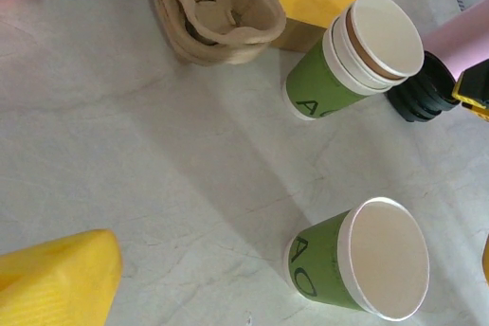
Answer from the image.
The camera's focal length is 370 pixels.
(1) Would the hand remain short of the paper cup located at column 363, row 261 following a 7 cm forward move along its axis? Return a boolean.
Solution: True
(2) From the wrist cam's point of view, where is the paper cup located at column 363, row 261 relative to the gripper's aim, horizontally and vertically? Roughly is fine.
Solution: In its own frame, the gripper should go toward the paper cup located at column 363, row 261 by 6 cm right and 19 cm down.
